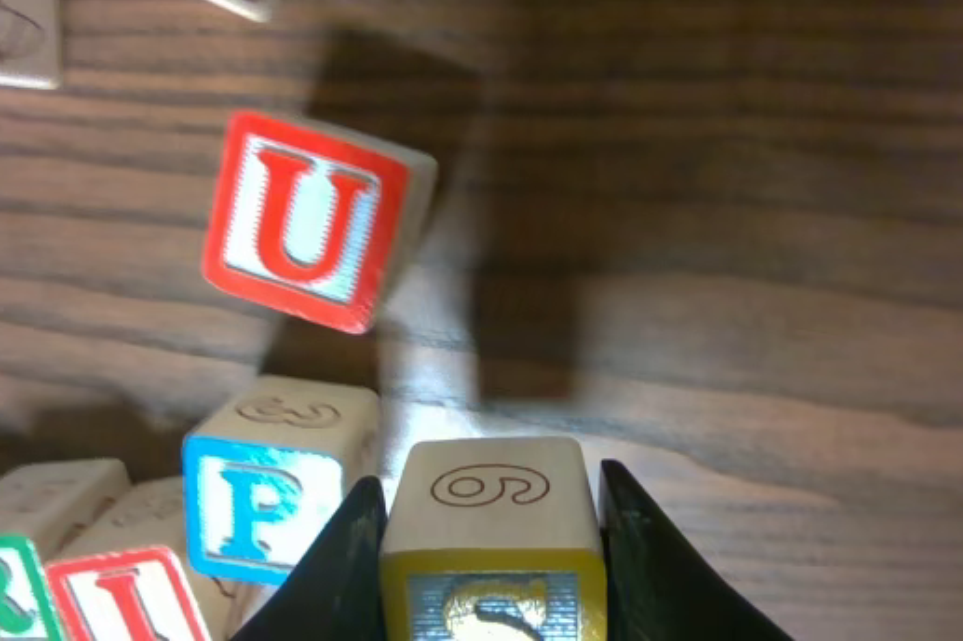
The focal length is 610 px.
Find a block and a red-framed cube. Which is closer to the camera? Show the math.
Block: pixel (490, 546), depth ~ 7.7 cm
Red-framed cube: pixel (122, 591), depth ~ 12.0 cm
Depths: 7.7 < 12.0
Answer: block
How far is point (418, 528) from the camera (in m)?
0.082
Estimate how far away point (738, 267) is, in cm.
12.4
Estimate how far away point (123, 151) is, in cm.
12.9
